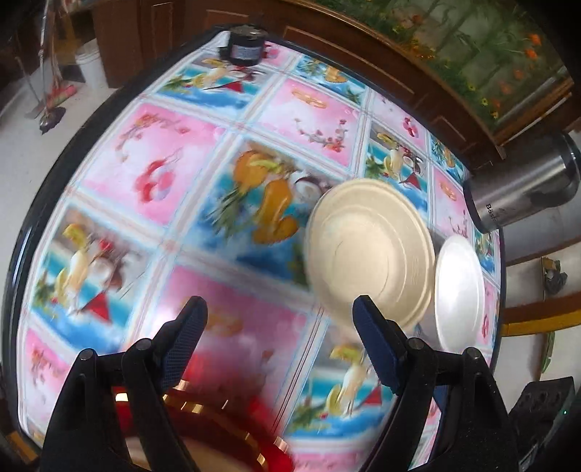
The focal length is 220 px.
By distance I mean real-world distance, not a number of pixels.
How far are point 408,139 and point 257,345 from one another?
38.1 cm

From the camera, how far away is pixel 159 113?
0.672 feet

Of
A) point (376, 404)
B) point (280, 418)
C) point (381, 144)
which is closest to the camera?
point (280, 418)

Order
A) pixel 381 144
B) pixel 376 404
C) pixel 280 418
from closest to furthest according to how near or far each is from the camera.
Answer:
pixel 280 418, pixel 376 404, pixel 381 144

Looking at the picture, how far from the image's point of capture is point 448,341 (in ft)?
0.64

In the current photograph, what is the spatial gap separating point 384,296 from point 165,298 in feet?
0.69

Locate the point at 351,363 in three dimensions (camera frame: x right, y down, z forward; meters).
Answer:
(0.071, 0.124, 0.188)

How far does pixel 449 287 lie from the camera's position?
0.24m

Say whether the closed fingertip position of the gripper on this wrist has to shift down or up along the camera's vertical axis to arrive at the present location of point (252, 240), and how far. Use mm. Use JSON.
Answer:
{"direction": "up", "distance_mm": 33}

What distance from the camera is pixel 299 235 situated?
0.21 m

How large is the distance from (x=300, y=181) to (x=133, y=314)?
20.3cm

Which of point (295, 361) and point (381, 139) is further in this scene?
point (381, 139)

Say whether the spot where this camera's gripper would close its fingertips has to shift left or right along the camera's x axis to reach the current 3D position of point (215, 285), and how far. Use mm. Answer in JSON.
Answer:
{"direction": "left", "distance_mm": 53}

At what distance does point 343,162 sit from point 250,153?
0.11m

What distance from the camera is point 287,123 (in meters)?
0.24

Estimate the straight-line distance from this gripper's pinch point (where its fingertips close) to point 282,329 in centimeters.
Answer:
6.7

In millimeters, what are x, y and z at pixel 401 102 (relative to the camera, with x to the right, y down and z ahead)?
(246, -274, 340)

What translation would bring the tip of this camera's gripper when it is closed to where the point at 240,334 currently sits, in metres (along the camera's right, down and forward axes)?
(-0.032, 0.045, 0.041)

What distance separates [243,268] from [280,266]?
32 millimetres

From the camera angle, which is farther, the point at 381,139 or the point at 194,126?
the point at 381,139

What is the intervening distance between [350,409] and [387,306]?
4.61 inches

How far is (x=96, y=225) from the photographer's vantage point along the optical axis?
0.16 m

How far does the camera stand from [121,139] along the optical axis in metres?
0.18

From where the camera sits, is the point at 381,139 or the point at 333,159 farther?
the point at 381,139

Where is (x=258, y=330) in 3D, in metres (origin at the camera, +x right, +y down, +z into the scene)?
(-0.018, 0.078, 0.176)

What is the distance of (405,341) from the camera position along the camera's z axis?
0.230 ft

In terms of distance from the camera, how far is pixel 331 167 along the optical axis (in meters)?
0.24
